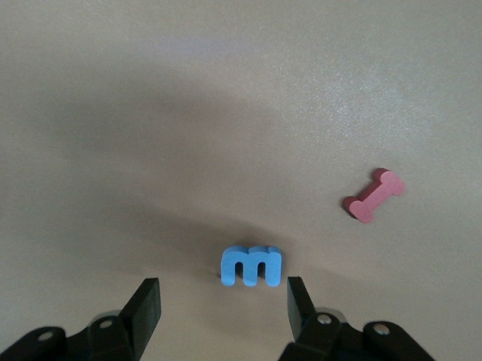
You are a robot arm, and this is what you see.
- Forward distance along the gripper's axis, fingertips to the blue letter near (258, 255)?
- 1.3cm
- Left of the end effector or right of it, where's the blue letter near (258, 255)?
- right
